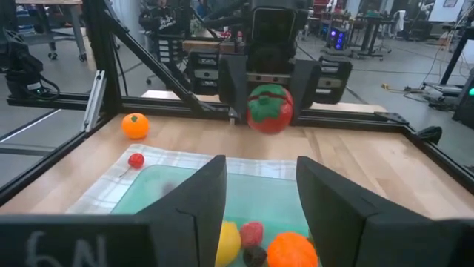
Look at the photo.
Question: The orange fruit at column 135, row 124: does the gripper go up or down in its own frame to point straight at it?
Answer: down

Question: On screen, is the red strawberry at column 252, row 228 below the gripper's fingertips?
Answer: yes

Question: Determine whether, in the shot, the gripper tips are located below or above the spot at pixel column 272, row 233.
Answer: above

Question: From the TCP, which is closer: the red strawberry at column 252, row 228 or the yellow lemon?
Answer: the yellow lemon

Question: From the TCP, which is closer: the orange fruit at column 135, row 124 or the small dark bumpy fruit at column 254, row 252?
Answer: the small dark bumpy fruit

